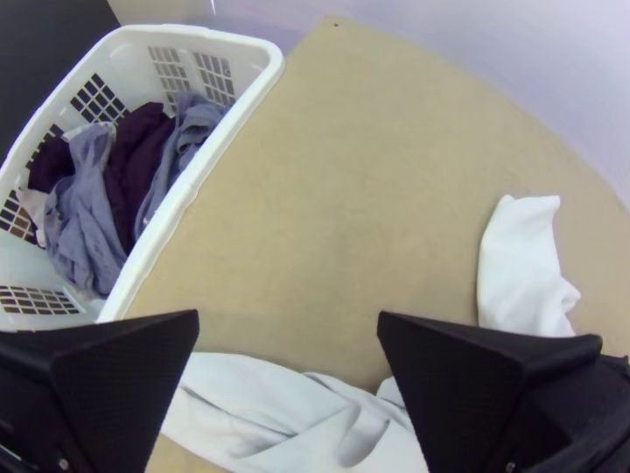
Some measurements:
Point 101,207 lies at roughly 31 cm from the camera.
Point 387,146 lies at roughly 32 cm from the camera.
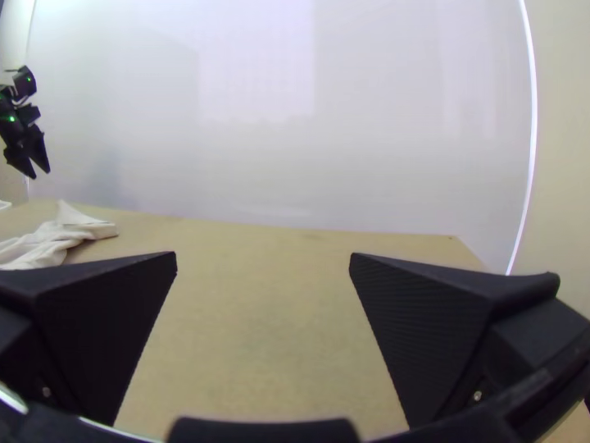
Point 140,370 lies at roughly 20 cm from the camera.
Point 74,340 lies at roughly 5 cm from the camera.
